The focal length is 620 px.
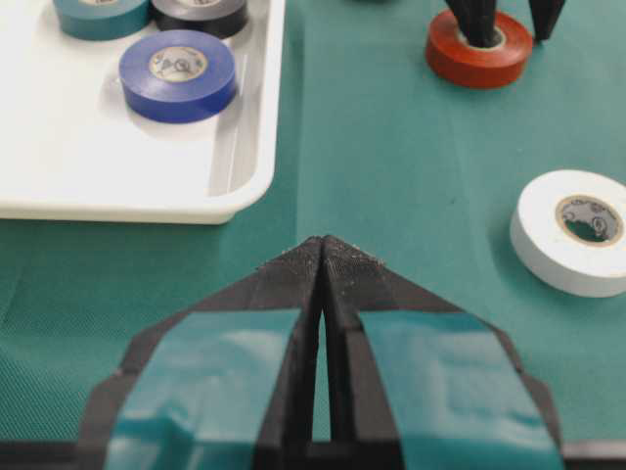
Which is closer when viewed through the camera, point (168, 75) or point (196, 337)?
point (196, 337)

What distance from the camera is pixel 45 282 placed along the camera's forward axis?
32.2 cm

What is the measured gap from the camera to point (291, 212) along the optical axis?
1.173 ft

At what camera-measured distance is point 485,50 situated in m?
0.436

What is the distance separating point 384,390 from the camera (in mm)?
76

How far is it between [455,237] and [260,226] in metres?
0.110

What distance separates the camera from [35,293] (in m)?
0.317

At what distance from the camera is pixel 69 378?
289 mm

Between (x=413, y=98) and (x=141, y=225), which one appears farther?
(x=413, y=98)

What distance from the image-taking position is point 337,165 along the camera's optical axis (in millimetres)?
383

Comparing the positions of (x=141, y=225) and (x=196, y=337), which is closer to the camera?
(x=196, y=337)

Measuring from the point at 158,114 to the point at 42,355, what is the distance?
169 mm

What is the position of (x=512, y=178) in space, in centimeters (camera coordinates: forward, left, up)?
(38.2, -12.9, 3.6)

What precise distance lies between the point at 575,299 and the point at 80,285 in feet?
0.849

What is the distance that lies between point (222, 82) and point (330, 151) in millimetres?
82

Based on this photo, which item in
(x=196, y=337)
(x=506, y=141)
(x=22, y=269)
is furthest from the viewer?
(x=506, y=141)

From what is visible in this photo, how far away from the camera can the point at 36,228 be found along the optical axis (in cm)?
34.4

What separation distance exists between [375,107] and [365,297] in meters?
0.334

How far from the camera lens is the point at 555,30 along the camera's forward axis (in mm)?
487

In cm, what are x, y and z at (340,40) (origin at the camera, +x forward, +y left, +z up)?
(46.7, -2.9, 14.7)

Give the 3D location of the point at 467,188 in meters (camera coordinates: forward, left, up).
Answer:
(0.375, -0.099, 0.029)

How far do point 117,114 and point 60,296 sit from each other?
0.140 m

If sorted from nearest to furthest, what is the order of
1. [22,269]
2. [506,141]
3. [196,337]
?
[196,337]
[22,269]
[506,141]
